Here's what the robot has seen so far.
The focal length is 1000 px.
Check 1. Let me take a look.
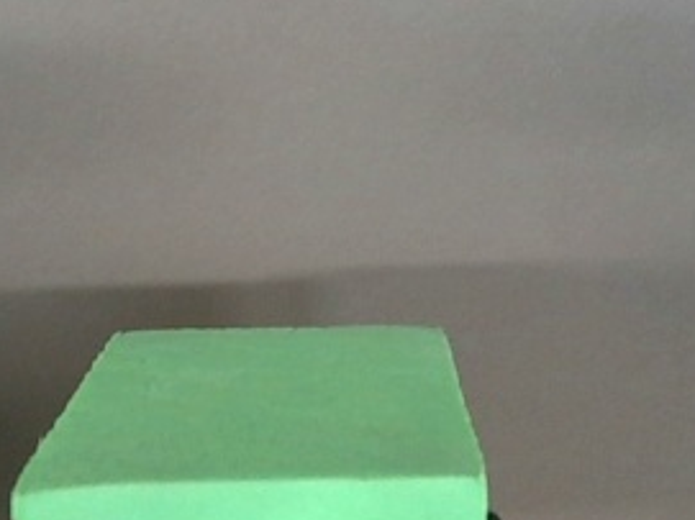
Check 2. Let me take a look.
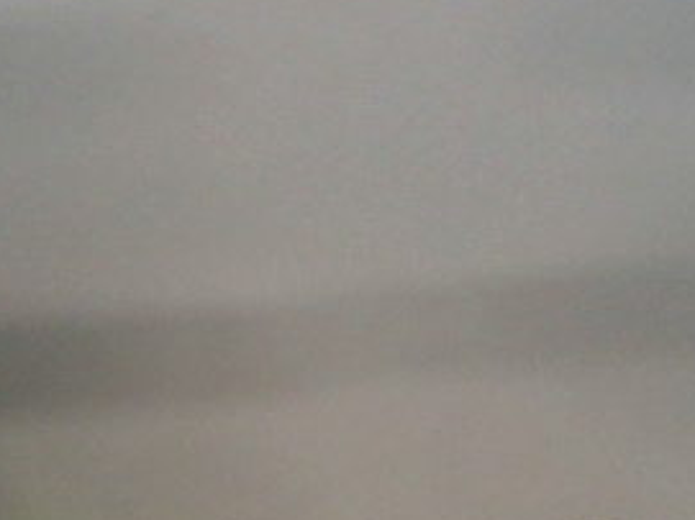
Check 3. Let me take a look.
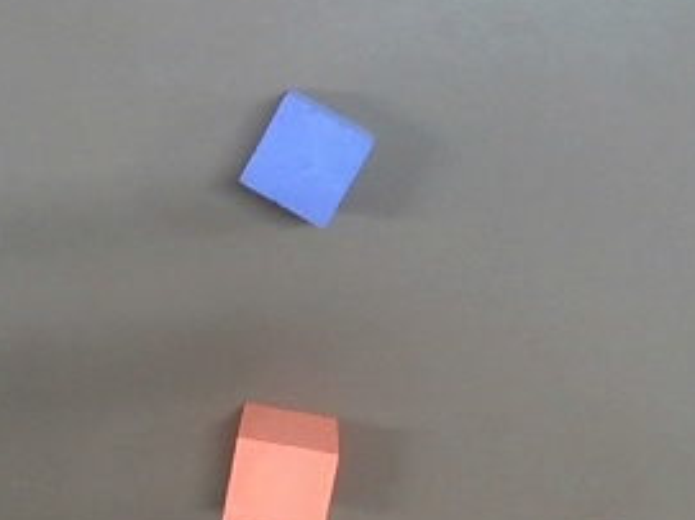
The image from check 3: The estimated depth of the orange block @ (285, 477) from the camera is 61.5 cm.
